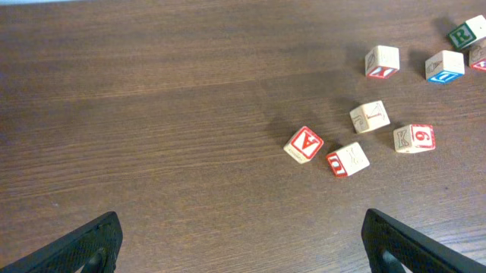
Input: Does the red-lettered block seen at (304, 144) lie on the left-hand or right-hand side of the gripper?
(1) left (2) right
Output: 2
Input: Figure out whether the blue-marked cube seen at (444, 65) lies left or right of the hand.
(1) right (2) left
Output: 1
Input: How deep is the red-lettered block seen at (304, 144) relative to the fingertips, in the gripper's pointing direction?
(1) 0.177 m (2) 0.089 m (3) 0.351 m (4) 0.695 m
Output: 1
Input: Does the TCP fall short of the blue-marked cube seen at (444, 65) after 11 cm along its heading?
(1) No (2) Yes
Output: 2
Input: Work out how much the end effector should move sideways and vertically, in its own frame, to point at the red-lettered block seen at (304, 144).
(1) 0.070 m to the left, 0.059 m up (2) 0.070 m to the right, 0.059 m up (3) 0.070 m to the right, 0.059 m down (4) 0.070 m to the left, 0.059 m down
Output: 3
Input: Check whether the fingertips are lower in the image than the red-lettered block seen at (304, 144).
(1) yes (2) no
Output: 1
